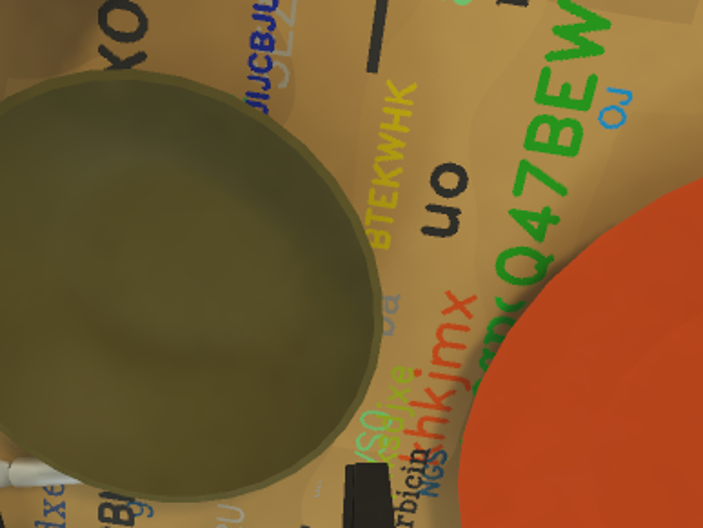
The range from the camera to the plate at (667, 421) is 26.2 centimeters.
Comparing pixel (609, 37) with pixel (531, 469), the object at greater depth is pixel (531, 469).
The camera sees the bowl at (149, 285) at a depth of 25.8 centimeters.
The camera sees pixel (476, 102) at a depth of 23.1 centimeters.
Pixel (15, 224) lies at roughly 24.2 centimeters from the camera.
